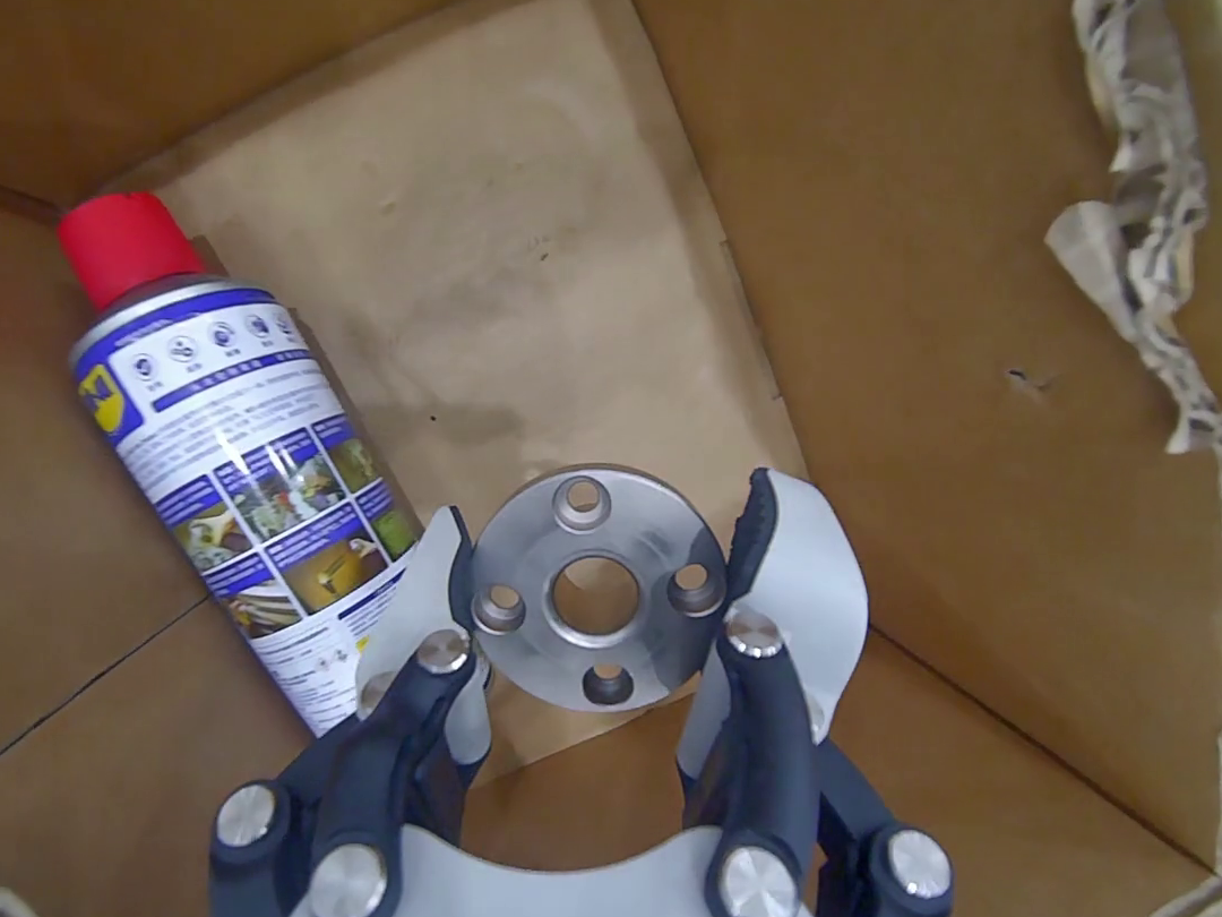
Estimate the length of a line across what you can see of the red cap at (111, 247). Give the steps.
Actual size ≈ 3.1 cm
Edges: (71, 263), (176, 224)
Apparent size = √((176 − 71)² + (263 − 224)²) = 112 px
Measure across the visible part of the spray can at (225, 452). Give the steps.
Actual size ≈ 6.2 cm
Edges: (150, 503), (329, 383)
Apparent size = √((329 − 150)² + (503 − 383)²) = 216 px
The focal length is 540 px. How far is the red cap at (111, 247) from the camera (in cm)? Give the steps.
Distance = focal length × actual size / apparent size = 540 × 3.1 / 112 = 14.9 cm
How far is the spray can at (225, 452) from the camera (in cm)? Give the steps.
Distance = focal length × actual size / apparent size = 540 × 6.2 / 216 = 15.5 cm
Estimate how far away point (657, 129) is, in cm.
19.2
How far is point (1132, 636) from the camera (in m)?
0.110
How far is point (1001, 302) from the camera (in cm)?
10.6
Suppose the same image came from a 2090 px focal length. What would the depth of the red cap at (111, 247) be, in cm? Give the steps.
Distance = focal length × actual size / apparent size = 2090 × 3.1 / 112 = 57.8 cm
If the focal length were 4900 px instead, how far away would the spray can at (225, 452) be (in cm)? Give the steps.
Distance = focal length × actual size / apparent size = 4900 × 6.2 / 216 = 140.6 cm
